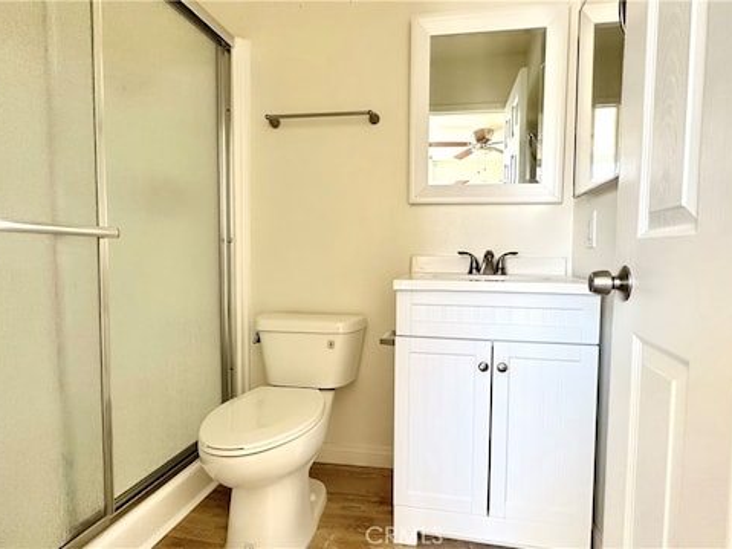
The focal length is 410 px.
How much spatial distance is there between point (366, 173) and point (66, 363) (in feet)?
3.84

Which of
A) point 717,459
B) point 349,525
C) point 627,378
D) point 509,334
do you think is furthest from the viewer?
point 349,525

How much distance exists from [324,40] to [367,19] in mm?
195

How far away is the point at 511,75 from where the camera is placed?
157 cm

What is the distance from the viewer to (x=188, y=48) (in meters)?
1.61

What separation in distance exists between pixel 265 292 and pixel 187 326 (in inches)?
13.5

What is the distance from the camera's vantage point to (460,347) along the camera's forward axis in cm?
121

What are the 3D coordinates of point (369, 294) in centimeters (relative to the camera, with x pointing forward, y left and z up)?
(174, -2, -8)

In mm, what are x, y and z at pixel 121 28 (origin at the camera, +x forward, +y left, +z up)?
(1316, 736, 748)

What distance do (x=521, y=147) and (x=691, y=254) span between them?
4.04 feet

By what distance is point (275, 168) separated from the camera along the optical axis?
1.81 m

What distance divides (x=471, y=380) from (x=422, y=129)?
989mm

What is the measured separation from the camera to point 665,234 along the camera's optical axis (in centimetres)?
51

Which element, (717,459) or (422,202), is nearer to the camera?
(717,459)

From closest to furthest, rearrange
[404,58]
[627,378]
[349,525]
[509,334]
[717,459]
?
[717,459]
[627,378]
[509,334]
[349,525]
[404,58]

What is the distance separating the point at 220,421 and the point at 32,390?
45 centimetres

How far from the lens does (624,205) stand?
65 centimetres

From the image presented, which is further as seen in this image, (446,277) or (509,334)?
(446,277)

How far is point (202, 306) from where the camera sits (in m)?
1.71

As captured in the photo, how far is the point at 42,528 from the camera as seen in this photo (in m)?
1.11

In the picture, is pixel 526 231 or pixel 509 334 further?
pixel 526 231

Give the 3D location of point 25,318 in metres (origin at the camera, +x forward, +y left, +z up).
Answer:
(1.07, 0.82, -0.11)

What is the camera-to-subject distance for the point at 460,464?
4.00 ft
